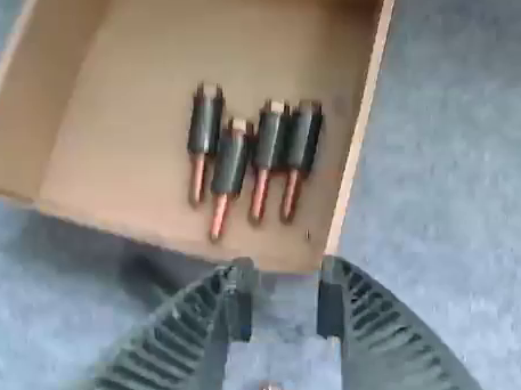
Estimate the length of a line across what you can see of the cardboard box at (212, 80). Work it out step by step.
Actual size: about 19.1 cm
Endpoints: (13, 32), (366, 118)
Size in pixels = sqrt((366 - 13)^2 + (118 - 32)^2) = 363 px
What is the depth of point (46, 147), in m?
0.32
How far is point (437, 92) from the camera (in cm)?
33.8
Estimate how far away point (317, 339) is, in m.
0.30
